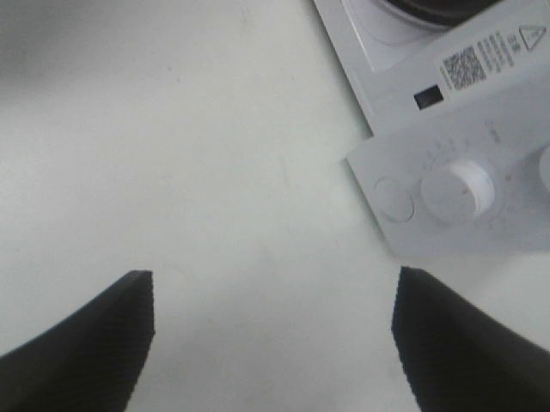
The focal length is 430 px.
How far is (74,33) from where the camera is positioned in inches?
11.32

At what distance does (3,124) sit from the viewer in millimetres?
263

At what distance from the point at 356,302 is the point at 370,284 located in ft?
0.065

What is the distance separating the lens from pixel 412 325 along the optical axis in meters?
0.108

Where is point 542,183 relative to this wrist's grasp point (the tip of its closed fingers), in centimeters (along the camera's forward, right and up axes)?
(9.7, 13.4, 3.5)

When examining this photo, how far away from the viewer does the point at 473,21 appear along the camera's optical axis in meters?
0.215

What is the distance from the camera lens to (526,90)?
206 millimetres

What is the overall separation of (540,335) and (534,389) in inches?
16.55

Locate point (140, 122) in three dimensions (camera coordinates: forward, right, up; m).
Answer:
(0.295, -0.092, 0.046)

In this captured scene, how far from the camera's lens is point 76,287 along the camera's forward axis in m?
0.265

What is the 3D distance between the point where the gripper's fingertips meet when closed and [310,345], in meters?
0.215

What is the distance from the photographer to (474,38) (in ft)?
0.712

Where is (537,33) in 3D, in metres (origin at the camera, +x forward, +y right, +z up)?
(0.192, 0.117, 0.070)

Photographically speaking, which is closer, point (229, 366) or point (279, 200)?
point (229, 366)

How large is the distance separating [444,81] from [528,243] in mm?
101

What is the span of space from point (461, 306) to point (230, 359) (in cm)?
22.9

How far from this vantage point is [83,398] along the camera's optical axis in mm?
77

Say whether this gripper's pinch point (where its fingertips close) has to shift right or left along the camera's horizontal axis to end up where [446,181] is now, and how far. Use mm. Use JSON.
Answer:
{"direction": "right", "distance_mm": 98}

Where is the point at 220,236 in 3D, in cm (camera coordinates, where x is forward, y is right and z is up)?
(30.5, -3.9, -3.3)

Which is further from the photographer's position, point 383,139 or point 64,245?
point 383,139

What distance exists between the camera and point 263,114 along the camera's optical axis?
0.334m

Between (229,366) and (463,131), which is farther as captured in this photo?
(229,366)

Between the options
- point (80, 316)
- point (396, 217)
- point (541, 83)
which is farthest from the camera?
point (396, 217)

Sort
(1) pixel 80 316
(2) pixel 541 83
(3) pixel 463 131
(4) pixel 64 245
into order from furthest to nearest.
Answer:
1. (4) pixel 64 245
2. (3) pixel 463 131
3. (2) pixel 541 83
4. (1) pixel 80 316

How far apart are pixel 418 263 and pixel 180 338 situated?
0.680 ft

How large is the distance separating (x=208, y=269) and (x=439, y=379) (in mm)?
219

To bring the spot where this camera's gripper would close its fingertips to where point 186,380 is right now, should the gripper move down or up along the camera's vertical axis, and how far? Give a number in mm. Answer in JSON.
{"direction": "down", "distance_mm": 92}
